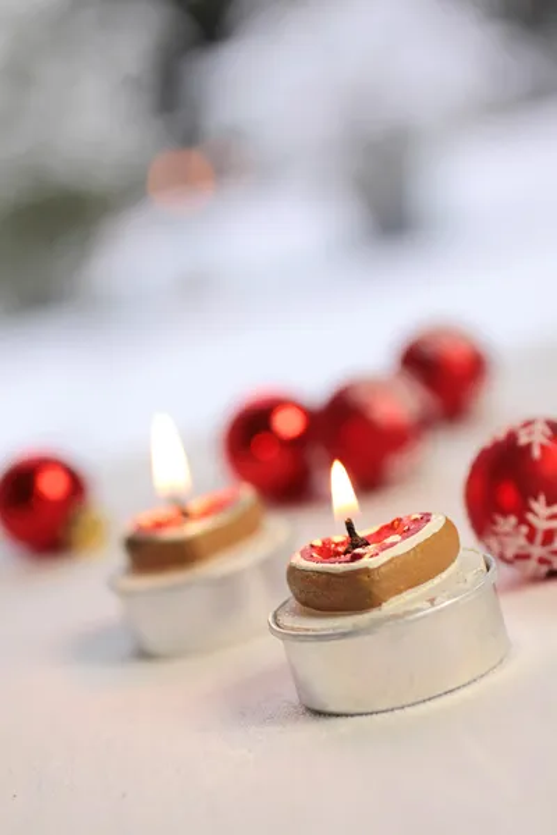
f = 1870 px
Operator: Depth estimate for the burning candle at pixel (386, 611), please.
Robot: Estimated at 317 mm.
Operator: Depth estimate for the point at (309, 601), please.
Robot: Estimated at 327 mm.
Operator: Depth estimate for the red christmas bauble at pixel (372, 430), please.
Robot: Estimated at 447 mm.
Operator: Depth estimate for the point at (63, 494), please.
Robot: Estimated at 455 mm.
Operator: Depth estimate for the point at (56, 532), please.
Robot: Estimated at 458 mm.
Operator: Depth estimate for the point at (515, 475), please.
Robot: Estimated at 352 mm.
